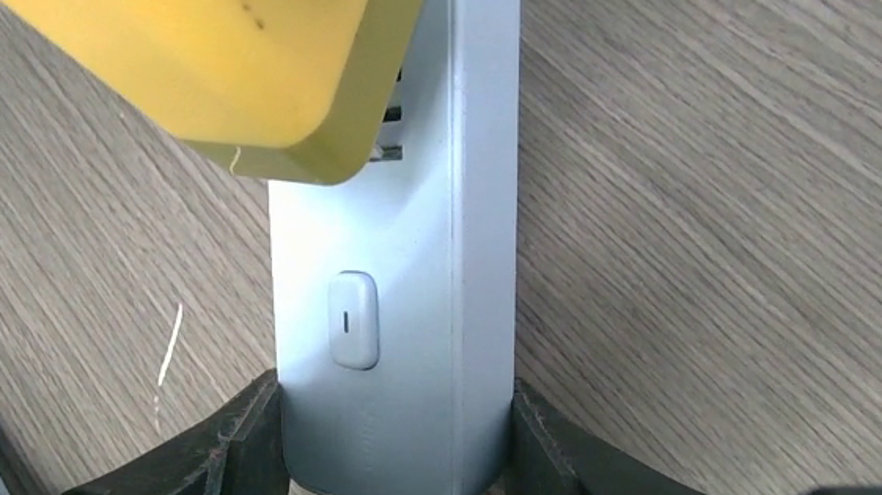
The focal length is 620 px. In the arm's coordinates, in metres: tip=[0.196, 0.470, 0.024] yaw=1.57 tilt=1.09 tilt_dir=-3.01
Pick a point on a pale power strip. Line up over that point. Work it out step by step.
Pale power strip: pixel (395, 242)
Spot straight below the gripper: (401, 394)
Gap right in the image ~ 0.011 m
Gap up in the image ~ 0.024 m
Image right, in the arm's axes = (cos(yaw), sin(yaw)) = (cos(1.57), sin(1.57)) = (0.001, 1.000)
Image up, in the arm's axes = (-sin(yaw), cos(yaw)) = (-1.000, 0.001)
Move = gap right * image right + gap up * image up = 0.011 * (0.001, 1.000) + 0.024 * (-1.000, 0.001) = (-0.024, 0.011) m
Goal = tip + move = (0.196, 0.470) + (-0.024, 0.011) = (0.172, 0.481) m
Distance to move = sqrt((-0.024)**2 + 0.011**2) = 0.026 m
Lined up before the move (within 0.02 m)? 0.026 >= 0.02, so no
